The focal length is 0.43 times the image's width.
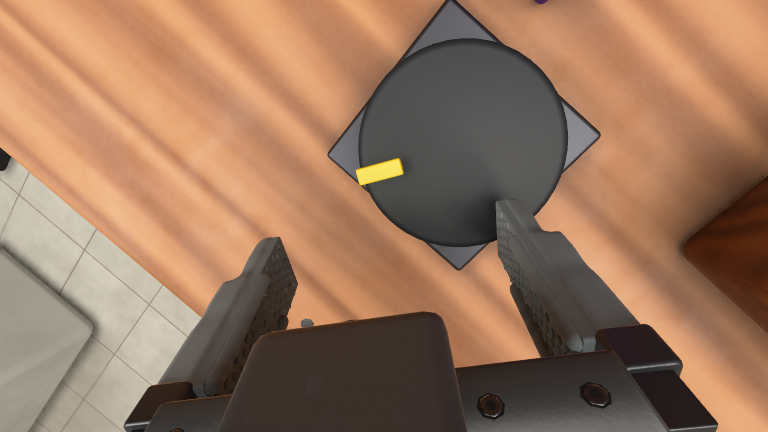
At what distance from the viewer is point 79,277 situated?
1359mm

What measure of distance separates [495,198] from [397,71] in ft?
0.240

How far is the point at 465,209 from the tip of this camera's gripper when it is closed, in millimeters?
40

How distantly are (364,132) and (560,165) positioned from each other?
90 mm

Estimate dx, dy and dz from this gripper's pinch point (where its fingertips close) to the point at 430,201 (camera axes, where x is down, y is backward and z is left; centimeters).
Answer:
(-2.0, -0.9, -2.0)

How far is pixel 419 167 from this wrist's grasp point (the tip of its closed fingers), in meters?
0.039

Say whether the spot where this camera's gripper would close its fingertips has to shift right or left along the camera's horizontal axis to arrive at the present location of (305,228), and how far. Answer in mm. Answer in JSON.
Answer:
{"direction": "left", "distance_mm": 59}

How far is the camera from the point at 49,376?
1343mm

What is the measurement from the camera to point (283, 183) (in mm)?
244

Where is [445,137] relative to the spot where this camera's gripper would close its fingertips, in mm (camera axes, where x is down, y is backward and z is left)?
(-49, -1, -25)

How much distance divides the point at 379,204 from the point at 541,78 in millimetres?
90

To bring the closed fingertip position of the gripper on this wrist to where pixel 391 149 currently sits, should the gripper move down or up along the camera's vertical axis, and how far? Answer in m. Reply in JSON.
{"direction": "up", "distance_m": 0.045}

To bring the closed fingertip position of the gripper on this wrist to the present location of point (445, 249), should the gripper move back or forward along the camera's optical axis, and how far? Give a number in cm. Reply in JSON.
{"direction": "forward", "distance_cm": 6.6}

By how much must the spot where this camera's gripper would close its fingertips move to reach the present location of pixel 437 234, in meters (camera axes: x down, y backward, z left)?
(-0.004, -0.013, -0.023)

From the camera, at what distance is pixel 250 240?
259mm

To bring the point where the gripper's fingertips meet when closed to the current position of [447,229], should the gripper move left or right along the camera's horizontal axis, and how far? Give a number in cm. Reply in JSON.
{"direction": "right", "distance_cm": 2.8}

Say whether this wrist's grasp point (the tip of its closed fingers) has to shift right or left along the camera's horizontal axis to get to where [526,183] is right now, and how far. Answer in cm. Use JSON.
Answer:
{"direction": "right", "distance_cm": 6.2}

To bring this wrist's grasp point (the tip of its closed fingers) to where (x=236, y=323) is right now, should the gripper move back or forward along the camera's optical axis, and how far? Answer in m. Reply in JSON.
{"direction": "back", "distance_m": 0.048}

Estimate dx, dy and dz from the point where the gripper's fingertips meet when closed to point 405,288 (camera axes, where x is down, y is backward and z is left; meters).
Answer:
(0.039, -0.090, -0.013)

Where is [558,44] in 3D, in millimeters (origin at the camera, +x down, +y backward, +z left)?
(-97, -196, -99)
